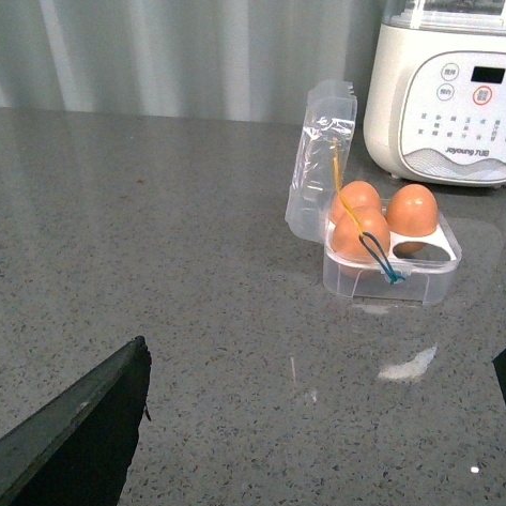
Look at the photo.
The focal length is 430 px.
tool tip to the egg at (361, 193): 25 centimeters
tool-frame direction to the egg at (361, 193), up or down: down
